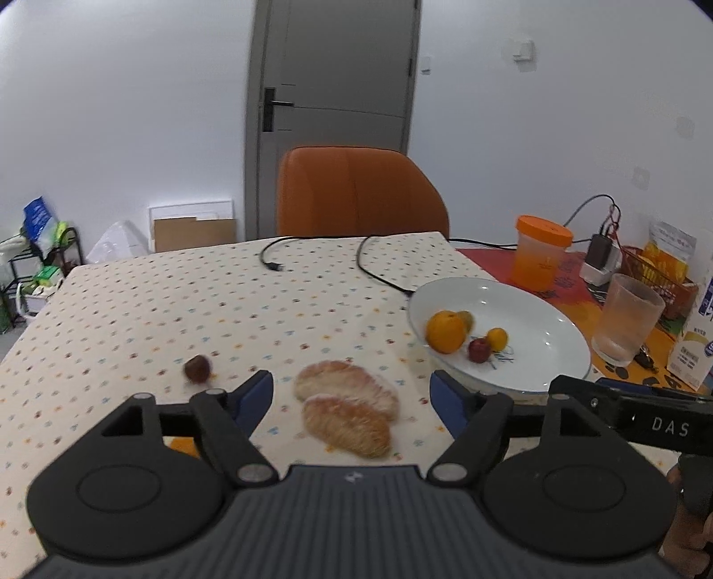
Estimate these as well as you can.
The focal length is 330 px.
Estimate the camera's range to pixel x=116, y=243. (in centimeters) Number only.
125.4
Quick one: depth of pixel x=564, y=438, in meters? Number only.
0.064
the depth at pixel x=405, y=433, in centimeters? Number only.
23.5
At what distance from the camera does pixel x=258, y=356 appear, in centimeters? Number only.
29.8
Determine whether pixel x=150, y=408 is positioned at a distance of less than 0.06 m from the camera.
nope
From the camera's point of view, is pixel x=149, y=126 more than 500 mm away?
yep
